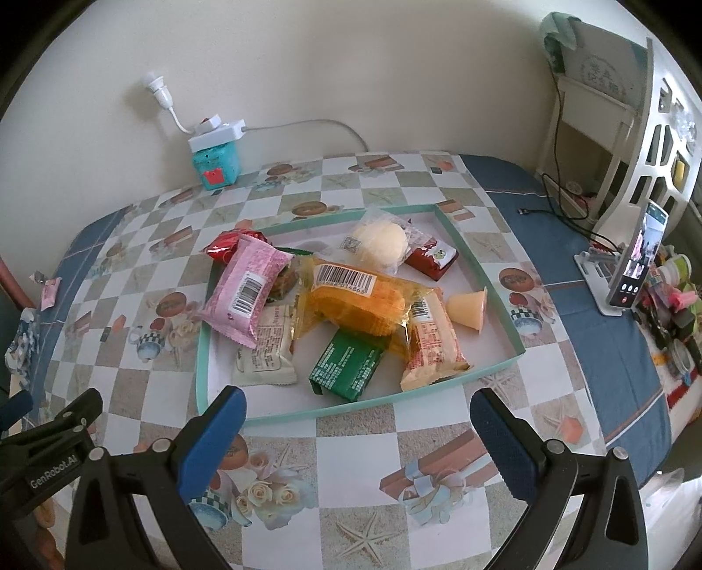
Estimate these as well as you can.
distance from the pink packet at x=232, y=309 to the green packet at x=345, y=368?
10.7 cm
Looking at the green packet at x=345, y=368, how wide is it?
4.3 cm
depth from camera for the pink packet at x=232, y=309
21.3 cm
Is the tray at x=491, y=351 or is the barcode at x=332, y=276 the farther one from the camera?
the tray
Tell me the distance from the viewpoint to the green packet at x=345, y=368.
21.0 cm
